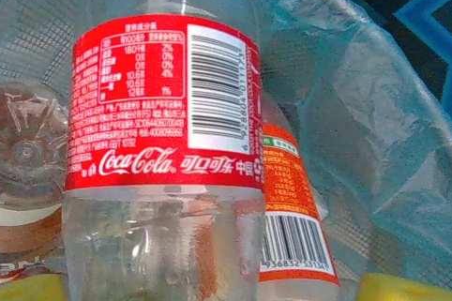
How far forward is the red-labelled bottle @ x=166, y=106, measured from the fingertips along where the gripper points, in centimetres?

Something like 1.9 centimetres.

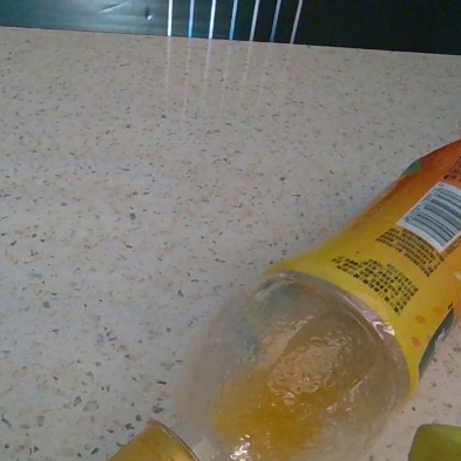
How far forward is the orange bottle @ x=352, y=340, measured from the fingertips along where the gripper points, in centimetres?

Something like 4.1 centimetres.

